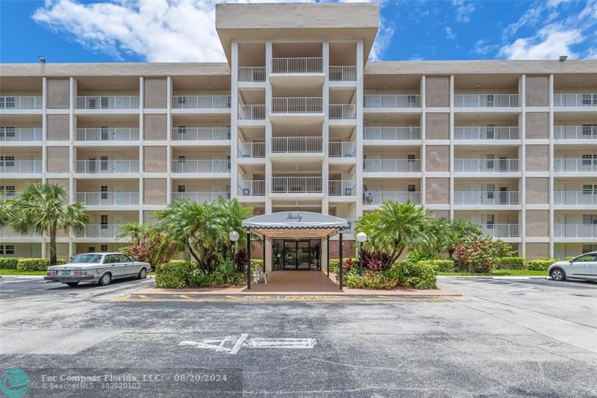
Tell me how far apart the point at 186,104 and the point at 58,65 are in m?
9.93

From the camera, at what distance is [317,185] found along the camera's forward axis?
2475 cm

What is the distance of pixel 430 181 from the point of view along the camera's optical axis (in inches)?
1019

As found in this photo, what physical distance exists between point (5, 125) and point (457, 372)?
35719 millimetres

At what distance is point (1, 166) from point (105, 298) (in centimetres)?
2207

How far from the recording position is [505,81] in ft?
88.6

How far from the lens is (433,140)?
2605 centimetres

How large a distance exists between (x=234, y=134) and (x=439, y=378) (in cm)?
2141

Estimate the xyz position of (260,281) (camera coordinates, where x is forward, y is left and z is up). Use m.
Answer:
(17.00, 1.84, -4.00)

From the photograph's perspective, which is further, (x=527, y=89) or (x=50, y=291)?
(x=527, y=89)

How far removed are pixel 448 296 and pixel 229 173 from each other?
17.4 meters

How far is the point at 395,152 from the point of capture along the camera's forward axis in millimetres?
27766

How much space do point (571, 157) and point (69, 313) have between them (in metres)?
33.7

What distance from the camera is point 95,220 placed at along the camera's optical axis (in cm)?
2742

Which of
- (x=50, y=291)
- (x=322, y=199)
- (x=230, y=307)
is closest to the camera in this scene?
(x=230, y=307)

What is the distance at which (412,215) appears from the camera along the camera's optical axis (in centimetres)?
1528

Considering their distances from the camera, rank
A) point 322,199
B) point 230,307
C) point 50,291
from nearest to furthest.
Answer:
1. point 230,307
2. point 50,291
3. point 322,199

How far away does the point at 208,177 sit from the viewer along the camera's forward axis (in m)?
25.9

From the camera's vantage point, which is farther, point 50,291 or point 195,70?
point 195,70

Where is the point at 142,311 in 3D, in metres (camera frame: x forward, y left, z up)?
(10.84, 4.86, -3.48)

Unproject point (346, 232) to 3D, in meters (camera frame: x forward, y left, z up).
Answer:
(23.81, -3.29, -2.29)

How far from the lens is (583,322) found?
31.4 feet

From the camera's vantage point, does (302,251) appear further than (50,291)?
Yes
